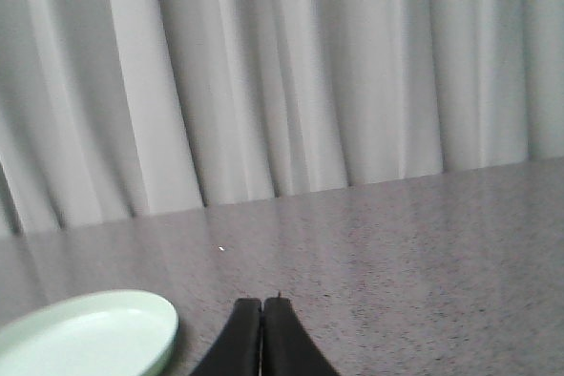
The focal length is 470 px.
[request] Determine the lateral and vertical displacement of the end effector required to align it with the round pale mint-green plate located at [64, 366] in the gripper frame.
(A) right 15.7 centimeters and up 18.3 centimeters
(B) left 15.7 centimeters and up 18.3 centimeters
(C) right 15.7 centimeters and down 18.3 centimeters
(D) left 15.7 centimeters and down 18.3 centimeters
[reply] D
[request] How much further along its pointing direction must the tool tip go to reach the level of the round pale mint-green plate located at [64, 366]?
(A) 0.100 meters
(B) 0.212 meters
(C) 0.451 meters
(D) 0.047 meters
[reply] B
